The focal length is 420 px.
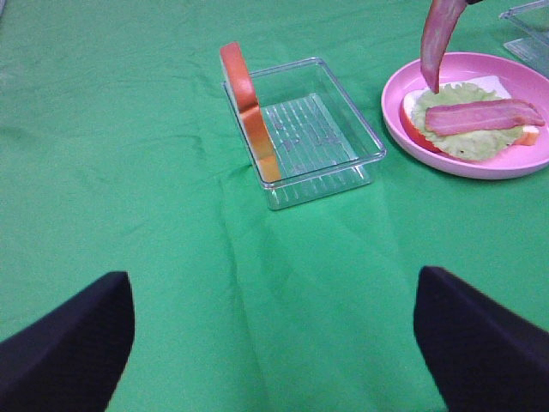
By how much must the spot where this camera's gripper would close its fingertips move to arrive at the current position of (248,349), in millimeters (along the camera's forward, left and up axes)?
(236, 20, -104)

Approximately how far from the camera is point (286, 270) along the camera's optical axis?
0.402 m

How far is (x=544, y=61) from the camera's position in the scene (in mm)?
587

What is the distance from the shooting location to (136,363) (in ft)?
1.166

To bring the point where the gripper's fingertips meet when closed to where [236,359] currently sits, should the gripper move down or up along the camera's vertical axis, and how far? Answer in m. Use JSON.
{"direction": "down", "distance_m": 0.110}

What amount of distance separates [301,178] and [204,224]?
11.4cm

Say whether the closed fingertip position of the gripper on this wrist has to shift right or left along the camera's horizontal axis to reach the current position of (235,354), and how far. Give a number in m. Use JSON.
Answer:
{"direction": "left", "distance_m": 0.031}

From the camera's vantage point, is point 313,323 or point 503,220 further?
point 503,220

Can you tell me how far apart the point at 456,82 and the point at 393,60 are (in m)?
0.110

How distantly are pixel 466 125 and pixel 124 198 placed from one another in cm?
38.7

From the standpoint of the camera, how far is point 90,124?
22.28 inches

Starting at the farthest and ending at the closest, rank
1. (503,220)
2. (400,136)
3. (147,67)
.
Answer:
(147,67)
(400,136)
(503,220)

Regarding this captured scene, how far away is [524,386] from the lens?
74 mm

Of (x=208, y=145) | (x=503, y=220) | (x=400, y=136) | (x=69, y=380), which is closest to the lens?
(x=69, y=380)

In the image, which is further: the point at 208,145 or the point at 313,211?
the point at 208,145

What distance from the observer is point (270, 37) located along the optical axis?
68.1 cm

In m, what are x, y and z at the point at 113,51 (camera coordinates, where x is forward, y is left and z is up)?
(0.682, 0.255, 0.216)

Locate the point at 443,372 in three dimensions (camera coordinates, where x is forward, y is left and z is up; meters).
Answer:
(0.105, -0.042, -0.046)

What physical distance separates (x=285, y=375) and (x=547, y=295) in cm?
23.7

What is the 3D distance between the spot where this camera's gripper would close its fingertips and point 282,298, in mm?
272

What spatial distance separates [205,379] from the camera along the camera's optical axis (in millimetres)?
343

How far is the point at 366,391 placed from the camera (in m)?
0.330

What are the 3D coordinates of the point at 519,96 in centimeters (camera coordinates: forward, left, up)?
(53.0, -30.6, 11.3)

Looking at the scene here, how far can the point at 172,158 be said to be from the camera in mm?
513

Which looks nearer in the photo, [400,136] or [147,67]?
[400,136]

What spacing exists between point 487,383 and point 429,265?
1.078 feet

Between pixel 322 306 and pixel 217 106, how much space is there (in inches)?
12.36
